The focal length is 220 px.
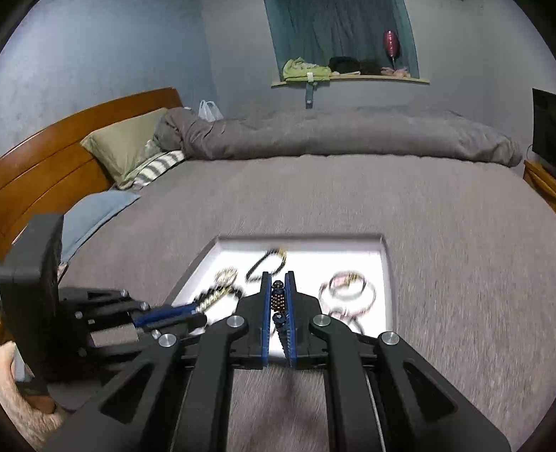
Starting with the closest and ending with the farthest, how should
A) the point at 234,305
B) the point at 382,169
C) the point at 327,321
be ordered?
1. the point at 327,321
2. the point at 234,305
3. the point at 382,169

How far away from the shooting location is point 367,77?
159.2 centimetres

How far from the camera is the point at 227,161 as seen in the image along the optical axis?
2.997ft

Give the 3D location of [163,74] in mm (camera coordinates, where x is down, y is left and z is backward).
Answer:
(-1275, 957, -1323)

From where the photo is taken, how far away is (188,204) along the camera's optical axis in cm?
60.9

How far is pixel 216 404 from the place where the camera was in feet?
0.14

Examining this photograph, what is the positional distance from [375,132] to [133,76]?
166.3cm

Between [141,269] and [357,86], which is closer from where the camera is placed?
[141,269]

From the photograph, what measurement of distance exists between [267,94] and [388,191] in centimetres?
201.0

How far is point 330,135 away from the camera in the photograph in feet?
2.36

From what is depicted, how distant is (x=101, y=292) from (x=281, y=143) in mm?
761

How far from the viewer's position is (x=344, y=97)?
178.6 centimetres

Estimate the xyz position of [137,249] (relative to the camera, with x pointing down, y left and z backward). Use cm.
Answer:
(5.8, 34.8, -45.7)

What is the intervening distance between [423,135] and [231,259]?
0.74 meters

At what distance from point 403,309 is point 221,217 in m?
0.43

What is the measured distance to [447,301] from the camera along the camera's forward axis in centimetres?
20.8

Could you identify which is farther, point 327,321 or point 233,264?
point 233,264

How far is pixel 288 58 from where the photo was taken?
1.82 meters

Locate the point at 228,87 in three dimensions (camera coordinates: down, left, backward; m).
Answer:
(-1.511, 0.535, -2.004)

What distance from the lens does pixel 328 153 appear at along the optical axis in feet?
2.45

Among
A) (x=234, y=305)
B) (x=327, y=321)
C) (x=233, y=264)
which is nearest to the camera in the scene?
(x=327, y=321)

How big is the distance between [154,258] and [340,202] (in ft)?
1.40

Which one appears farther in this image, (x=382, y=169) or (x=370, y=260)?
(x=382, y=169)
